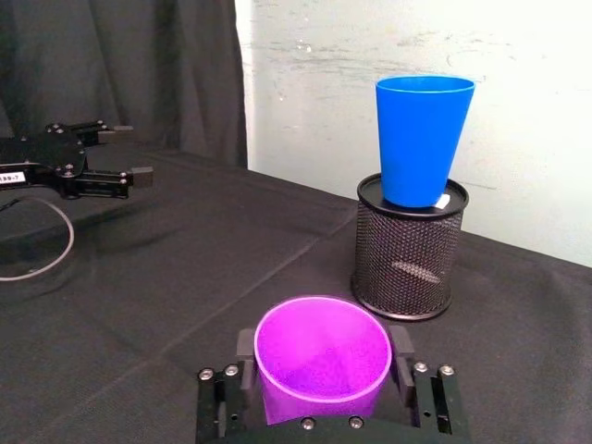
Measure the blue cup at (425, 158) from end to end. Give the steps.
Actual span ~ 9.6 cm
Edge pixels: (425, 76), (425, 206)
Span in pixels = 206 - 76 = 130 px
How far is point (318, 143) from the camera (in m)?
0.889
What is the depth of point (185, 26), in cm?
81.2
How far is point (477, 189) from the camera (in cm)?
69.4
